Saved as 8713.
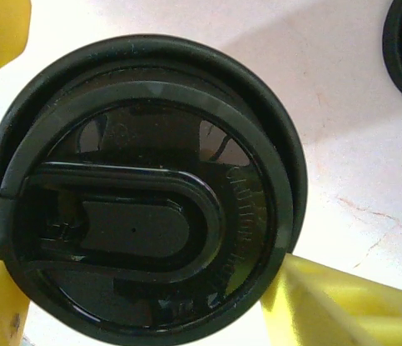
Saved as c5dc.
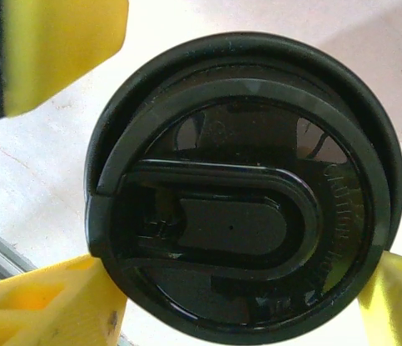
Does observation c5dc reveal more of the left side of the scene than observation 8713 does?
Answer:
yes
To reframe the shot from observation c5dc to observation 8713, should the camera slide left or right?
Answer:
right
